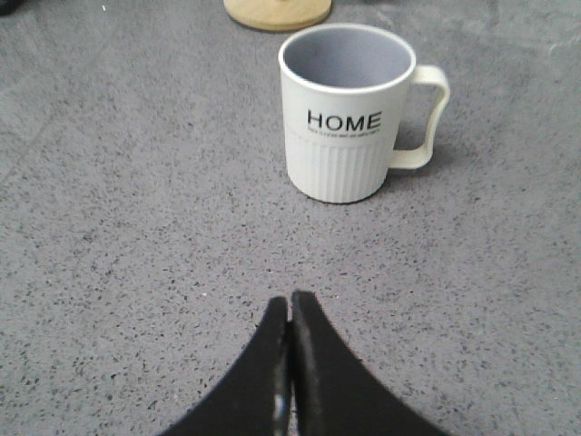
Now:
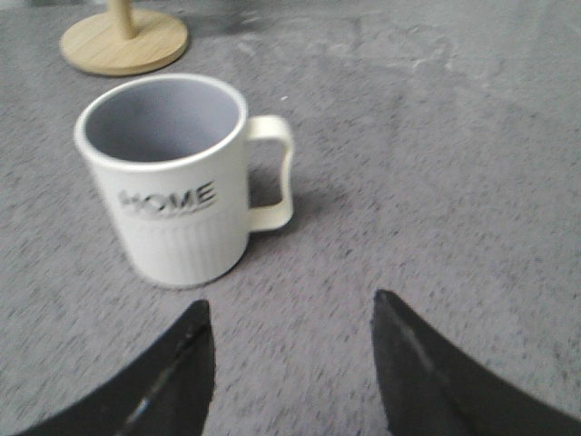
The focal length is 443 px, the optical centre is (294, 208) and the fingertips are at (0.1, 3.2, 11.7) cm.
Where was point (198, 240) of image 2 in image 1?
[356, 162]
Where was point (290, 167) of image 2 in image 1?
[439, 113]
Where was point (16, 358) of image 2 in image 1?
[204, 229]
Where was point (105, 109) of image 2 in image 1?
[298, 45]
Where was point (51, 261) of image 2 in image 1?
[224, 168]
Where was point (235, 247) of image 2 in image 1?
[379, 177]
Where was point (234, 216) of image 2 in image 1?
[387, 148]
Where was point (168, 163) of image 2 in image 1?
[352, 89]
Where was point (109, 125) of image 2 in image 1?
[298, 58]
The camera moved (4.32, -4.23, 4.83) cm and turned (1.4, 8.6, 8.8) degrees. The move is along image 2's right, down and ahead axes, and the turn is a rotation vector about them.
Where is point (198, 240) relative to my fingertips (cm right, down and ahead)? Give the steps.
In image 1: (356, 162)
Lens distortion: small
Without the rotation = (356, 162) rotated by (-1.4, -8.6, -8.8) degrees = (282, 169)
Disparity in x = 282 - 198 = 84 px
Pixels from centre = 282 - 294 = -12 px
Depth = (focal length · move right - pixels from centre · move ahead) / disparity = (443 · 4.32 - (-12) · 4.83) / 84 = (1913.76 - (-57.96)) / 84 = 1971.72 / 84 = 23.5 cm
Right of the camera = (x - centre x) · depth / focal length = (198 - 294) · 23.5 / 443 = -5.1 cm
Down from the camera = (y - centre y) · depth / focal length = (240 - 208) · 23.5 / 443 = 1.7 cm
From the fingertips = (right, down, depth) - fingertips = (-5.1, 1.7, 23.5) - (0.1, 3.2, 11.7) = (-5.2, -1.5, 11.8) cm
Between the fingers? no
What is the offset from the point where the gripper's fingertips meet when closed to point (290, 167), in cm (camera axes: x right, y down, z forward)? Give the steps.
In image 1: (439, 113)
Lens distortion: small
Without the rotation = (439, 113) rotated by (-1.4, -8.6, -8.8) degrees = (353, 112)
Disparity in x = 353 - 290 = 63 px
Pixels from centre = 353 - 294 = 59 px
Depth = (focal length · move right - pixels from centre · move ahead) / disparity = (443 · 4.32 - 59 · 4.83) / 63 = (1913.76 - 284.97) / 63 = 1628.79 / 63 = 25.9 cm
Right of the camera = (x - centre x) · depth / focal length = (290 - 294) · 25.9 / 443 = -0.2 cm
Down from the camera = (y - centre y) · depth / focal length = (167 - 208) · 25.9 / 443 = -2.4 cm
From the fingertips = (right, down, depth) - fingertips = (-0.2, -2.4, 25.9) - (0.1, 3.2, 11.7) = (-0.3, -5.6, 14.2) cm
Between the fingers? no
